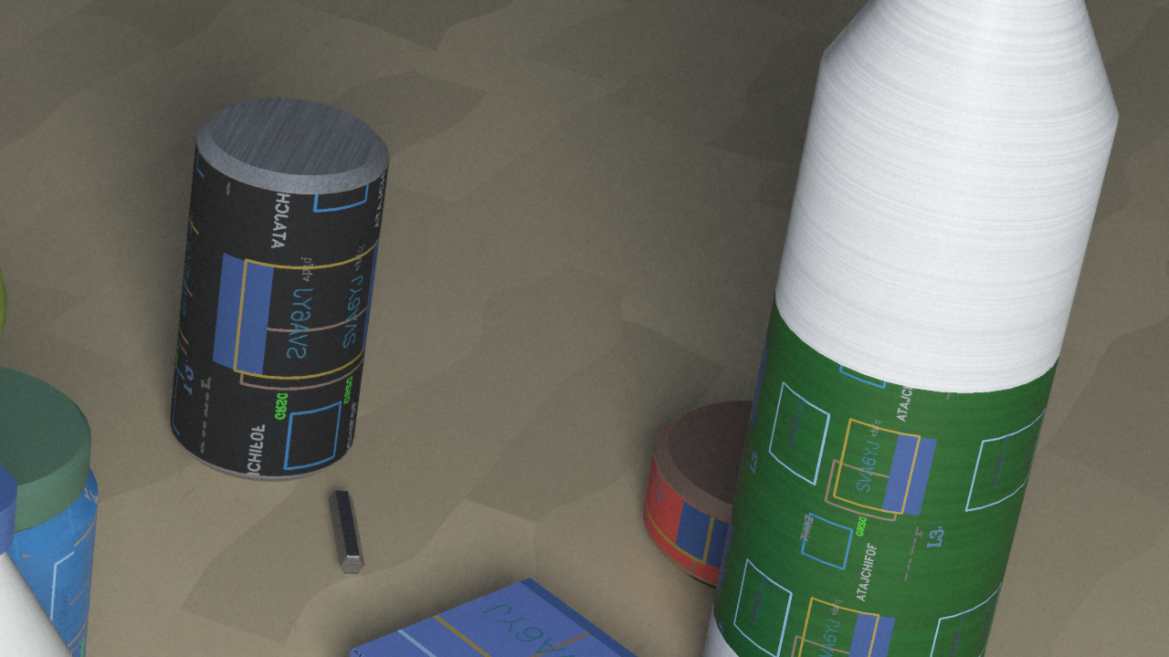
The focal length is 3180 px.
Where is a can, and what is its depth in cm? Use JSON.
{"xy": [277, 287], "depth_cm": 107.5}
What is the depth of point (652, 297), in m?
1.278
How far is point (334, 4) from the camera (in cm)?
148.2
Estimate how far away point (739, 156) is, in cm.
140.2
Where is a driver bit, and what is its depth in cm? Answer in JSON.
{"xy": [346, 532], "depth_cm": 108.5}
